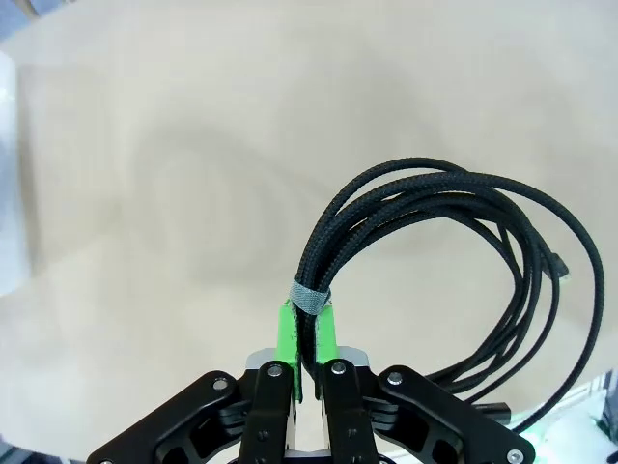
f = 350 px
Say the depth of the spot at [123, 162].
31.2 cm
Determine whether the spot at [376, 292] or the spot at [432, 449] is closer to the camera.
The spot at [432, 449]
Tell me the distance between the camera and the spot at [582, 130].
32.3 cm
